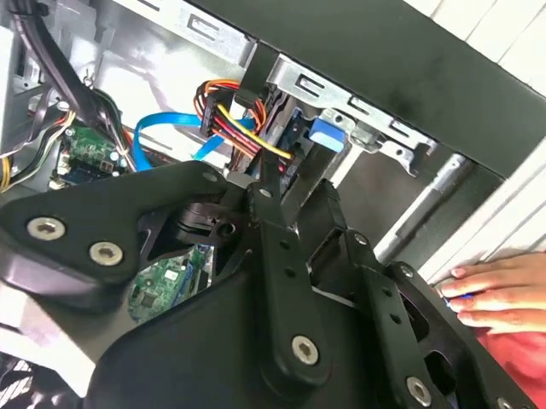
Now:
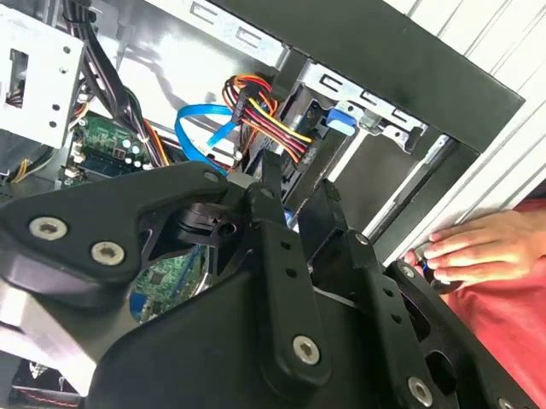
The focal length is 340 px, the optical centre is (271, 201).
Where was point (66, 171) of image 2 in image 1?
[51, 183]
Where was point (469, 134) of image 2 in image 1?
[489, 155]
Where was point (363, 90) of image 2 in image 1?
[352, 96]
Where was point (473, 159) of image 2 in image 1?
[495, 186]
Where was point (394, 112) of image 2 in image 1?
[392, 124]
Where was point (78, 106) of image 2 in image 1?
[61, 114]
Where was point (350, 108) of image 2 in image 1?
[338, 118]
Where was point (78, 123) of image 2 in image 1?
[64, 132]
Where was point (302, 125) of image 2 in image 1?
[284, 139]
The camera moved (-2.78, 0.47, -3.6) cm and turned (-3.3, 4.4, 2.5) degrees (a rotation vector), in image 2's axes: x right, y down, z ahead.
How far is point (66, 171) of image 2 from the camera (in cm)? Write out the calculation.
In image 1: (51, 183)
Lens distortion: small
Corrected for the turn = (51, 183) rotated by (3.3, -4.4, -2.5) degrees = (10, 173)
Parallax in x = 10 − 66 = -56 px
Pixels from centre = 10 − 271 = -261 px
Depth = (focal length × move right − pixels from centre × move ahead) ÷ parallax = (340 × (-2.78) − (-261) × (-3.6)) ÷ (-56) = (-945.2 − 939.6) ÷ (-56) = -1884.8 ÷ (-56) = 33.7 cm
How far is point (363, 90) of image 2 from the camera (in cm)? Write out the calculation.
In image 1: (352, 96)
Lens distortion: small
Corrected for the turn = (352, 96) rotated by (3.3, -4.4, -2.5) degrees = (321, 73)
Parallax in x = 321 − 363 = -42 px
Pixels from centre = 321 − 271 = 50 px
Depth = (focal length × move right − pixels from centre × move ahead) ÷ parallax = (340 × (-2.78) − 50 × (-3.6)) ÷ (-42) = (-945.2 − (-180)) ÷ (-42) = -765.2 ÷ (-42) = 18.2 cm
